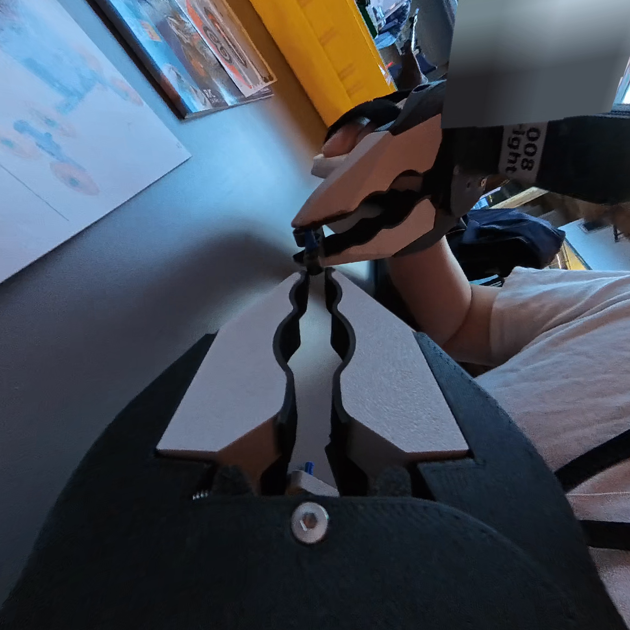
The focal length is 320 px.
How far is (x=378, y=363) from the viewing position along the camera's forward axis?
0.085 metres

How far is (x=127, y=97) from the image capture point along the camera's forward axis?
0.552ft

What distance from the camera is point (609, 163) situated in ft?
0.499

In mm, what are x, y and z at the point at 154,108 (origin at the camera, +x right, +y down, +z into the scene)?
(-95, -123, 185)

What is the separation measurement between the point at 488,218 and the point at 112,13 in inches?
54.37

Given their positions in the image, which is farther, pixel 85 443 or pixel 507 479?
pixel 85 443

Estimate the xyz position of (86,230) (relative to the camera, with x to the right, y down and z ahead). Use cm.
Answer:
(-9.2, -3.4, 12.8)

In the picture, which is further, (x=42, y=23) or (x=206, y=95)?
(x=206, y=95)

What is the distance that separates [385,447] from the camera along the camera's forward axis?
0.066m

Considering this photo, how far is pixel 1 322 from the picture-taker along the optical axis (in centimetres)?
9.8

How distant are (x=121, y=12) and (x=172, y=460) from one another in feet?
0.824

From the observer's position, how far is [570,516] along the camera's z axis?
5.5 centimetres

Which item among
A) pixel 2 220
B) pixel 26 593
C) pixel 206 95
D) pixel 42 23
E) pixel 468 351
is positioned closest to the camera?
pixel 26 593

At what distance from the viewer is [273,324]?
10.0cm

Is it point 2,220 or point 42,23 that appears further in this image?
point 42,23

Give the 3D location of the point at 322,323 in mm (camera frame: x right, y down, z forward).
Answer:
(7, 6, 257)

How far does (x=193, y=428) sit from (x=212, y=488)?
0.014m

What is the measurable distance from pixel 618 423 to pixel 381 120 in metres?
0.282

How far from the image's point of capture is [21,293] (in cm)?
10.4

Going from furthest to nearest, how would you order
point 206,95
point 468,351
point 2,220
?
point 468,351 > point 206,95 > point 2,220

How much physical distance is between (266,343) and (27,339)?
3.02 inches

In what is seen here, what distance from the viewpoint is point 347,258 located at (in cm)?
16.4

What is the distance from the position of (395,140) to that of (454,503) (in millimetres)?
151
